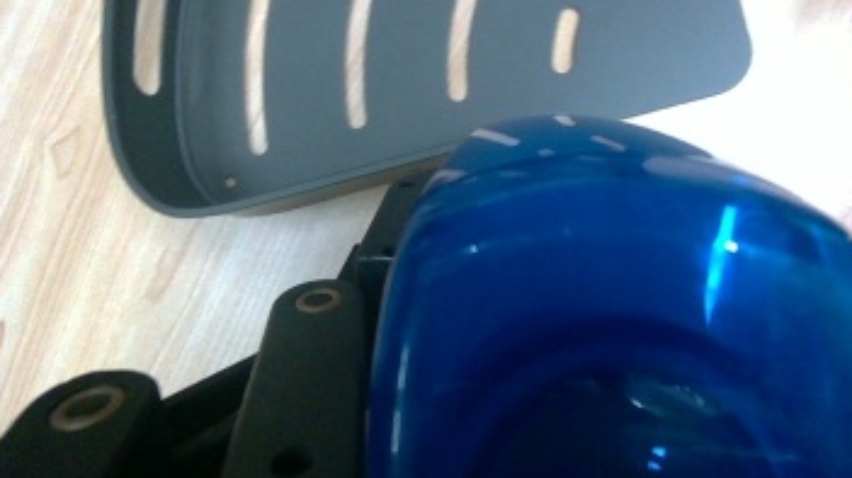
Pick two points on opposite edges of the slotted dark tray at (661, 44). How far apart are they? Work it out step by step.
Actual size: about 22.3 cm
Opposite edges: (105, 60), (746, 60)
Size in the image = 746 - 105 = 641 px
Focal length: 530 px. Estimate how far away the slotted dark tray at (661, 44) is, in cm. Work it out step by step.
Distance = focal length * actual size / size in the image = 530 * 22.3 / 641 = 18.4 cm
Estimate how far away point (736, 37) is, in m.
0.197
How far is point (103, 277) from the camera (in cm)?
20.9
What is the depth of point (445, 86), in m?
0.203
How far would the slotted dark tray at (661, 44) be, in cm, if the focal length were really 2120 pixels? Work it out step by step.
Distance = focal length * actual size / size in the image = 2120 * 22.3 / 641 = 73.8 cm
